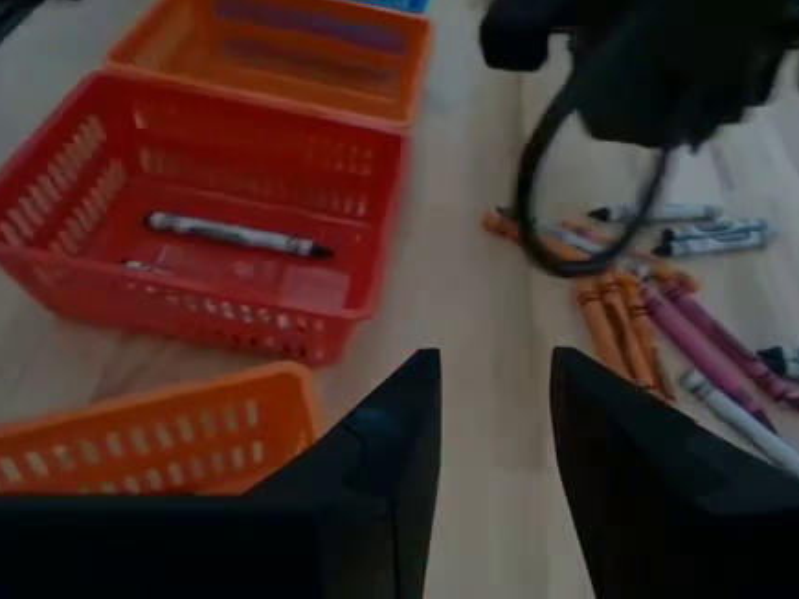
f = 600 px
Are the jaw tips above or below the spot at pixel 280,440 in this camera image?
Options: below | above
above
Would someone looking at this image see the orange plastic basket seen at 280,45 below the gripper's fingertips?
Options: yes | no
no
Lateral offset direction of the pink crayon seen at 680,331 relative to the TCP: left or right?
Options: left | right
right
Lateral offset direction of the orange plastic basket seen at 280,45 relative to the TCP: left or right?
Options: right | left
left
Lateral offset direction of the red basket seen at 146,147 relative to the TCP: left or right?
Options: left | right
left
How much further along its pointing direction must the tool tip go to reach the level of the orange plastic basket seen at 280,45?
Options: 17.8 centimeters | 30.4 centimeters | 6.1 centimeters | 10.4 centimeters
30.4 centimeters
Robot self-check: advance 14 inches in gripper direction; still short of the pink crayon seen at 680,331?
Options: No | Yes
No
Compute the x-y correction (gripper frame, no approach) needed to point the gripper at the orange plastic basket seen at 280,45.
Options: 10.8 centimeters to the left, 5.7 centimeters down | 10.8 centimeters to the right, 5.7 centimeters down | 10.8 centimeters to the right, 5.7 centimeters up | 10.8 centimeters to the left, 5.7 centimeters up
10.8 centimeters to the left, 5.7 centimeters up
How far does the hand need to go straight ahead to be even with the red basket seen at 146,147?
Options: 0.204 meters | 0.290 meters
0.204 meters
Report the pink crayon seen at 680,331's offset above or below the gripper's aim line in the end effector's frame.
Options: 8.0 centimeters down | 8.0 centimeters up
8.0 centimeters down
